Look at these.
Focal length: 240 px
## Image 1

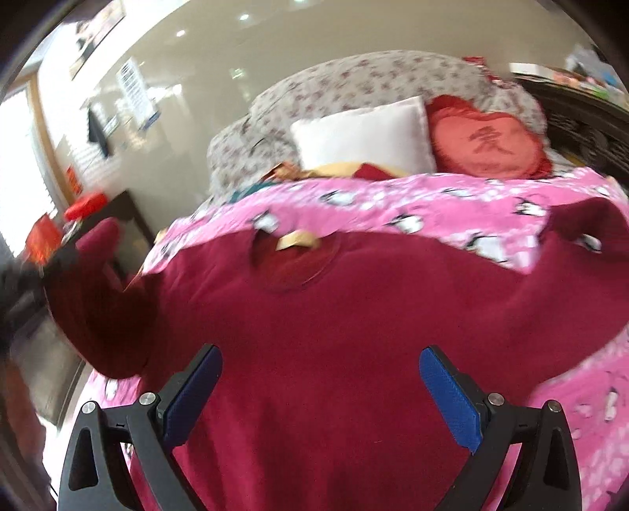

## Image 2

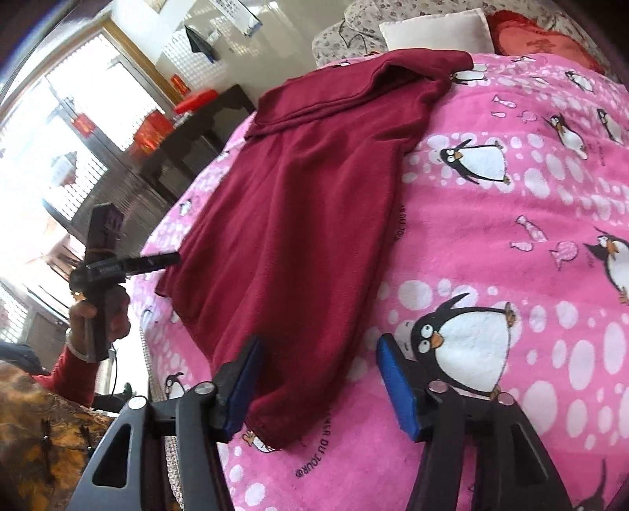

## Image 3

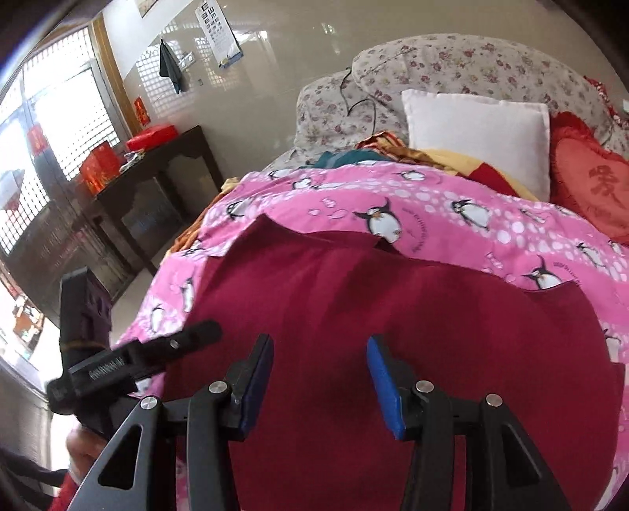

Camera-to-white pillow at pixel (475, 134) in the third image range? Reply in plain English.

Looking through the camera, the white pillow at pixel (475, 134) in the third image is about 38.1 centimetres away.

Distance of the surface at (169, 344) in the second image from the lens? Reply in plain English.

The distance from the camera to the surface at (169, 344) in the second image comes out to 22.5 centimetres.

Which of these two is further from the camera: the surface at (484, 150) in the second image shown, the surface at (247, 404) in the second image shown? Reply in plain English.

Of the surface at (484, 150) in the second image shown and the surface at (247, 404) in the second image shown, the one farther from the camera is the surface at (484, 150) in the second image shown.

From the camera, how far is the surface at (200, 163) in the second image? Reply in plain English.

Seen from the camera, the surface at (200, 163) in the second image lies at a depth of 218.5 centimetres.

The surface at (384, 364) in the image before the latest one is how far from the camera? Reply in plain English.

The range from the camera to the surface at (384, 364) in the image before the latest one is 10.0 centimetres.

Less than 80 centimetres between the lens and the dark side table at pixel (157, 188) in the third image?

No.

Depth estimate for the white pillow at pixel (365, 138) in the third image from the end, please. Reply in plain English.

The white pillow at pixel (365, 138) in the third image from the end is at a depth of 56.9 centimetres.

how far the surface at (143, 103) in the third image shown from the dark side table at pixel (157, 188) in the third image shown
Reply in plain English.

The estimated distance from the dark side table at pixel (157, 188) in the third image shown to the surface at (143, 103) in the third image shown is 86.7 centimetres.

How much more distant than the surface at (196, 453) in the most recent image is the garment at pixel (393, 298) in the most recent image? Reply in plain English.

From the camera, the garment at pixel (393, 298) in the most recent image is more distant than the surface at (196, 453) in the most recent image by 10.3 centimetres.

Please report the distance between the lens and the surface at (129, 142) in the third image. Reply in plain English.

Relative to the camera, the surface at (129, 142) in the third image sits at a depth of 116.5 centimetres.

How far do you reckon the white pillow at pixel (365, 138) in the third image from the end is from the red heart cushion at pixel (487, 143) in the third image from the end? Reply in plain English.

The segment joining the white pillow at pixel (365, 138) in the third image from the end and the red heart cushion at pixel (487, 143) in the third image from the end has a length of 35.7 centimetres.

